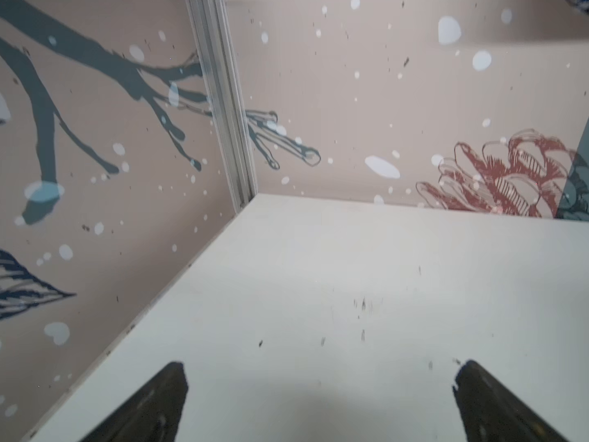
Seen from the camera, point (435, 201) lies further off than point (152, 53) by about 4 in.
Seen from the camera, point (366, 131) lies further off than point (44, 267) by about 7 in.
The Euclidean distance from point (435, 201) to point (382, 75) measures 9 in.
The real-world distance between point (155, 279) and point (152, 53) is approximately 11 in.
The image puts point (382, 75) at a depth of 16 in.
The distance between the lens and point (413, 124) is 17 in.
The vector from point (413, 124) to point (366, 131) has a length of 3 in.
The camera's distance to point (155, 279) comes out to 16 in.
